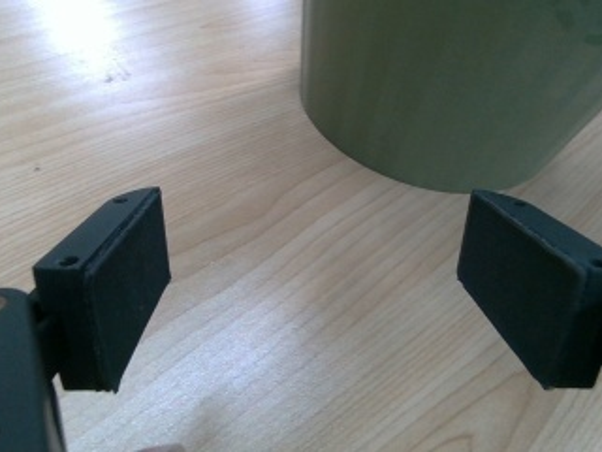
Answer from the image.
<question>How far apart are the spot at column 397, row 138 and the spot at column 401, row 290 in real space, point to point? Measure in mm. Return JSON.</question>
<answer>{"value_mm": 73}</answer>
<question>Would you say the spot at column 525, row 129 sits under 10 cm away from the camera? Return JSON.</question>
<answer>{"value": false}</answer>
